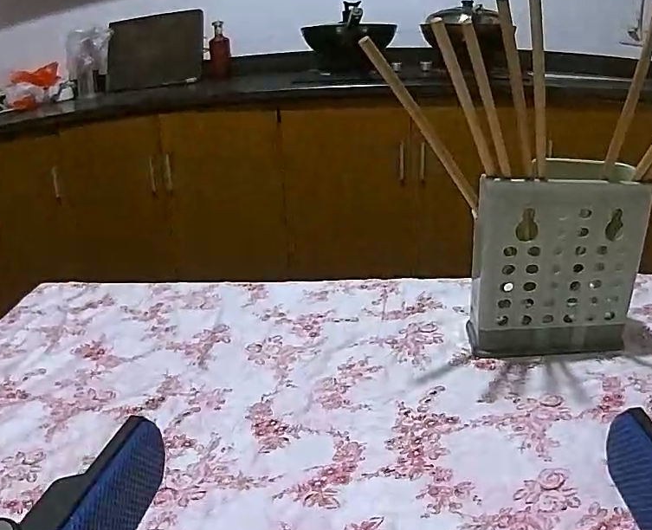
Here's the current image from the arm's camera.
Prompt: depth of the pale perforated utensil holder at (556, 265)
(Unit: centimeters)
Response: about 36.9 centimeters

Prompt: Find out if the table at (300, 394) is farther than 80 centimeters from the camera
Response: no

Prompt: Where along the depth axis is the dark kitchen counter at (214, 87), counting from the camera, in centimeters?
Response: about 166.7 centimeters

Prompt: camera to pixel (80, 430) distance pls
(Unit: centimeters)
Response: about 33.7 centimeters

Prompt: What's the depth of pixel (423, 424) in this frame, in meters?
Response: about 0.333 meters

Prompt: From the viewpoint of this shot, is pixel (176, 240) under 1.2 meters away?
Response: no

